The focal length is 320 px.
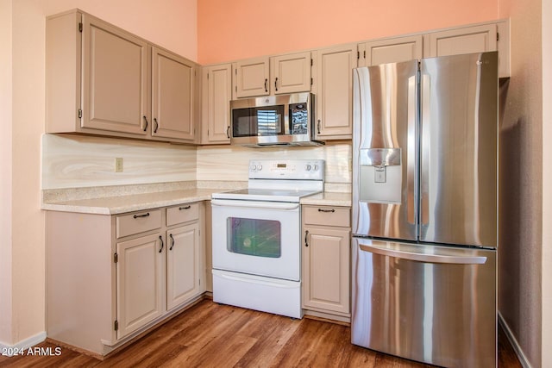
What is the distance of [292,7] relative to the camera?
2.97 meters

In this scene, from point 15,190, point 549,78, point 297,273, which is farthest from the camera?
point 297,273

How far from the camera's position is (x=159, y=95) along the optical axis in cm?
250

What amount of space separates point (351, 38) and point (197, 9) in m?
1.70

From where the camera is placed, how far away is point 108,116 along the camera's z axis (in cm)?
209

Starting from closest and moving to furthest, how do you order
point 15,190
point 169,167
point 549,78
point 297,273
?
point 549,78, point 15,190, point 297,273, point 169,167

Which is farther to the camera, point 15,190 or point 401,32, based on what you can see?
point 401,32

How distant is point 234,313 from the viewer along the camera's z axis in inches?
95.1

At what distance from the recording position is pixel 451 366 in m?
1.72

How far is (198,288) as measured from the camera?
2.56 metres

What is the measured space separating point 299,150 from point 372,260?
1.33m

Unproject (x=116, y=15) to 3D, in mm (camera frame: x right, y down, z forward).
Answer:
(-1218, -1294, 2469)

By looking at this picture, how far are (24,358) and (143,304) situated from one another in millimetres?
666

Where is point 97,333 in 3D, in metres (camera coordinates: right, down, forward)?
(-1.02, 0.86, 1.85)

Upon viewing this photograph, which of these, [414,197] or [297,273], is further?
[297,273]

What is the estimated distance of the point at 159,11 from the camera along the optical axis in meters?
2.89

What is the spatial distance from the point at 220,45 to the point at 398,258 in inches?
106

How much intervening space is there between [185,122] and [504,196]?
251 centimetres

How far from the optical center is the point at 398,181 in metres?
1.79

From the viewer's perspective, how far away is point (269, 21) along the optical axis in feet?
10.1

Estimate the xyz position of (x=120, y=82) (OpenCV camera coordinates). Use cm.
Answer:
(-104, -68, 216)

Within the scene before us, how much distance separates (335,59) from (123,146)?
178cm

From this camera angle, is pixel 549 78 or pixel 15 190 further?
pixel 15 190
